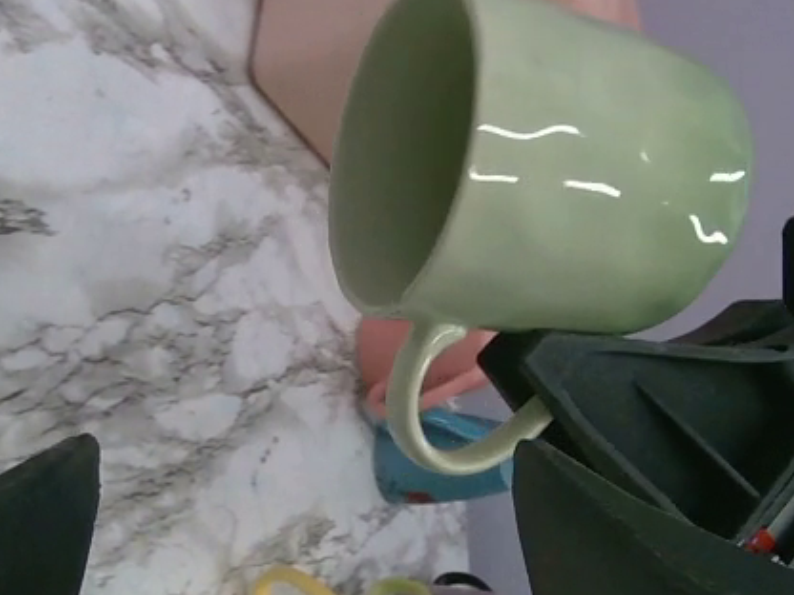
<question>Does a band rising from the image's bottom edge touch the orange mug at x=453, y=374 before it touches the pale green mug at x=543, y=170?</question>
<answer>yes</answer>
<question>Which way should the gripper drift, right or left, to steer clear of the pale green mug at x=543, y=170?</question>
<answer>left</answer>
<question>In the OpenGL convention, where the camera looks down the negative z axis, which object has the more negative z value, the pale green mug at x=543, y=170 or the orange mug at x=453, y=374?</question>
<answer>the orange mug</answer>
